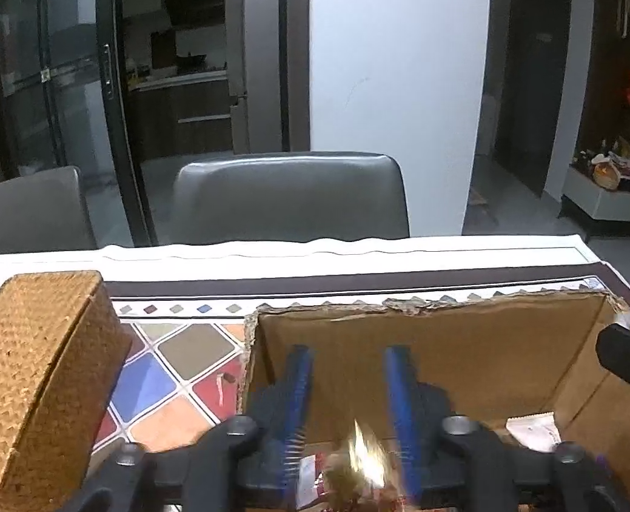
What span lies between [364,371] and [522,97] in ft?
10.40

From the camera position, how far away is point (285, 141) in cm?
124.9

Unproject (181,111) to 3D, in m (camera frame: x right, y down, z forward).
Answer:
(-1.177, -1.246, 2.929)

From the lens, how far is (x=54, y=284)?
0.32 meters

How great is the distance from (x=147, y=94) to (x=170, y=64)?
16.55 inches

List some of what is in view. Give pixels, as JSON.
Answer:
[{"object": "woven basket", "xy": [19, 383]}]

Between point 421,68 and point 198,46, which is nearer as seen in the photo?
point 421,68

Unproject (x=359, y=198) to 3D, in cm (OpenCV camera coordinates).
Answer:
(6.7, -8.8, 55.8)

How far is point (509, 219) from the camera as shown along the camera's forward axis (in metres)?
2.11

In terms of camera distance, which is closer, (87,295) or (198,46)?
(87,295)

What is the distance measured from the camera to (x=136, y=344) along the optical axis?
0.38 meters

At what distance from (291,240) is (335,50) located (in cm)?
78.6

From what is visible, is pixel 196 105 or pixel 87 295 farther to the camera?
pixel 196 105

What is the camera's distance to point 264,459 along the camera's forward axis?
7.2 cm

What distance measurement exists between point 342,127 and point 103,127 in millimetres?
960

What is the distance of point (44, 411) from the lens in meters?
0.21

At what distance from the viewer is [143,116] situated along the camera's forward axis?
2.92 meters

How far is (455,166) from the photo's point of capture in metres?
1.25
